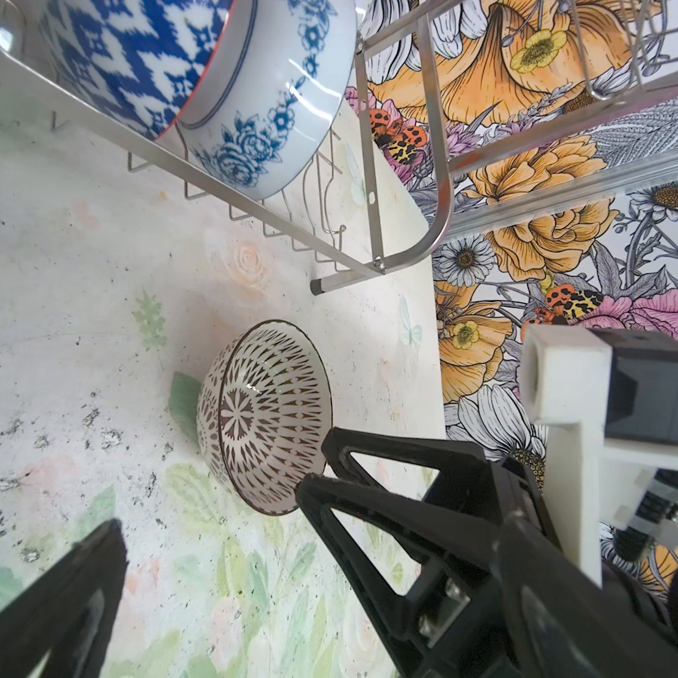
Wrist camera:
Prompt: Does the extended centerline of the gripper come within 4cm of the white lattice bowl at (265,396)?
A) Yes
B) No
Response: B) No

Prompt: Is the gap between the fingertips and the flowered bowl at (254,123) smaller than 10cm?
A) No
B) Yes
Response: A) No

Prompt: What is the remaining forward travel for the fingers to reach the white lattice bowl at (265,396)?
A) 18cm
B) 142cm
C) 71cm
D) 36cm
Response: A) 18cm

